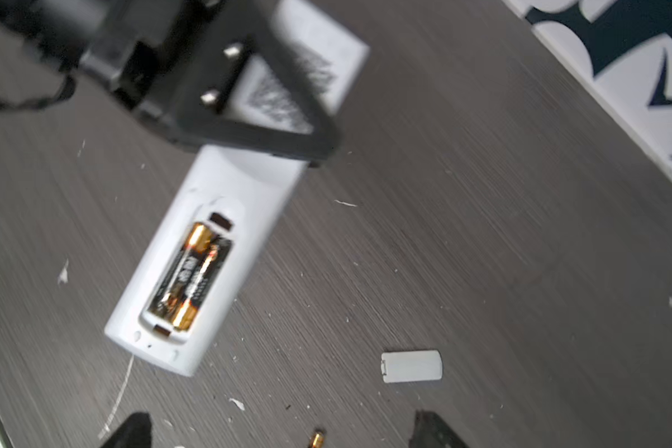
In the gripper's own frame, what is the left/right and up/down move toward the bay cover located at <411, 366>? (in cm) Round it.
12 cm right / 20 cm down.

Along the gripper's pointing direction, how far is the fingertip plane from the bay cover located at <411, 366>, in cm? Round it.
20 cm.

